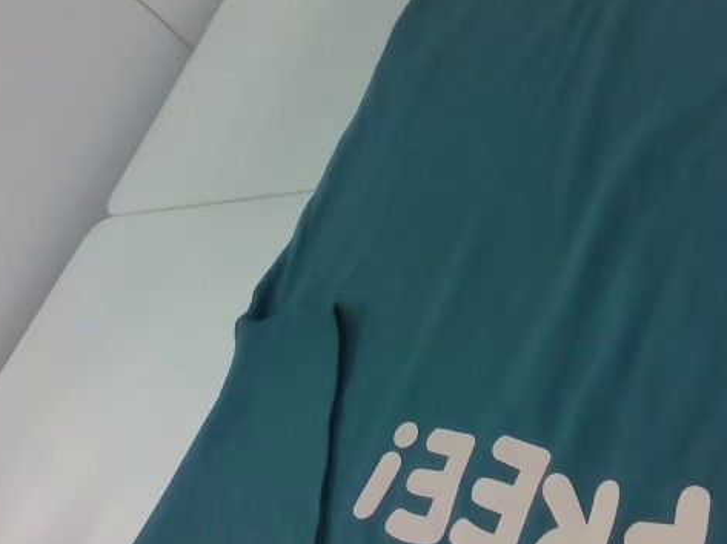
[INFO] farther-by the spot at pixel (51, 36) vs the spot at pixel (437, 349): 40.3 cm
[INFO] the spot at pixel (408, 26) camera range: 66.1 cm
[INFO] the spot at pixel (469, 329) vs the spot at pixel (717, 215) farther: The spot at pixel (469, 329)
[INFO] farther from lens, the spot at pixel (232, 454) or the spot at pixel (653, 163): The spot at pixel (232, 454)
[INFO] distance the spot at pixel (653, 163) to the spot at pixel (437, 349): 13.7 cm
